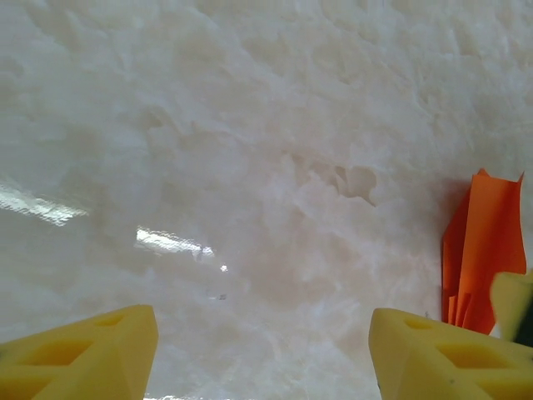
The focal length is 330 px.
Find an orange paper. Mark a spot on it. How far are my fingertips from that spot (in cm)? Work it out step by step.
Where the fingertips would meet: at (263, 322), depth ≈ 9.4 cm
Orange paper: at (481, 241), depth ≈ 25.8 cm
Forward = object depth − fingertip depth = 25.8 − 9.4 = 16.4 cm
Right of the fingertips ≈ 17.5 cm
Down from the fingertips ≈ -0.4 cm
Straight-line distance = √(forward² + right² + down²) = √(16.4² + 17.5² + (-0.4)²) = 24.0 cm
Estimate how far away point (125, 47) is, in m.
0.182
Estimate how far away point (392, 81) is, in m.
0.267
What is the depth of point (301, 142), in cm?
22.7
